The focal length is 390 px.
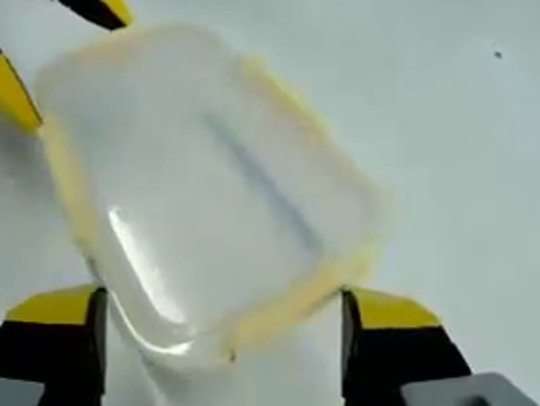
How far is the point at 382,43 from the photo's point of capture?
346 millimetres

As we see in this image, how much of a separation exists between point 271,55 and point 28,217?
0.228 m

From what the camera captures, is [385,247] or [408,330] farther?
[385,247]

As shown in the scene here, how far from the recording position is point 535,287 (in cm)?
21.2

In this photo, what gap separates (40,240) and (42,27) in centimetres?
24.6

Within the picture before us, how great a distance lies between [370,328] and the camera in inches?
3.63

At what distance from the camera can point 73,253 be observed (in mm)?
196

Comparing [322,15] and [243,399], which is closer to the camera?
[243,399]

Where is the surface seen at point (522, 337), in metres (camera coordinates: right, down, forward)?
(0.150, 0.088, 0.193)

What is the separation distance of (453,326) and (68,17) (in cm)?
41.5

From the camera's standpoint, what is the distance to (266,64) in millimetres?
307

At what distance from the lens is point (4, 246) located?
0.622ft

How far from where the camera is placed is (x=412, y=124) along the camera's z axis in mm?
284

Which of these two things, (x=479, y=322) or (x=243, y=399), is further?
(x=479, y=322)

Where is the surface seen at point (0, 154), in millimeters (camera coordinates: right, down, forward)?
(-182, -25, 224)

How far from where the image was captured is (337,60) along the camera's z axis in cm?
32.1

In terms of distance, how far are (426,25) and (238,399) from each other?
15.81 inches
